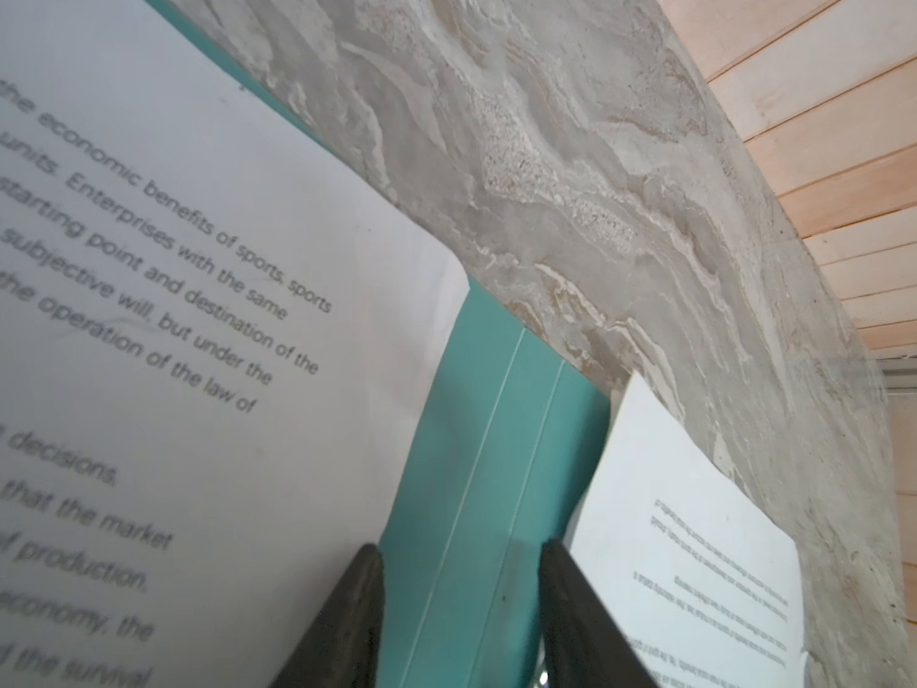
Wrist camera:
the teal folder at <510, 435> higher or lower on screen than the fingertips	higher
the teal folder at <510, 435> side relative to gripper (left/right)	right
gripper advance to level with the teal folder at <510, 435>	0.038 metres
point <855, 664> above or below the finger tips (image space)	below
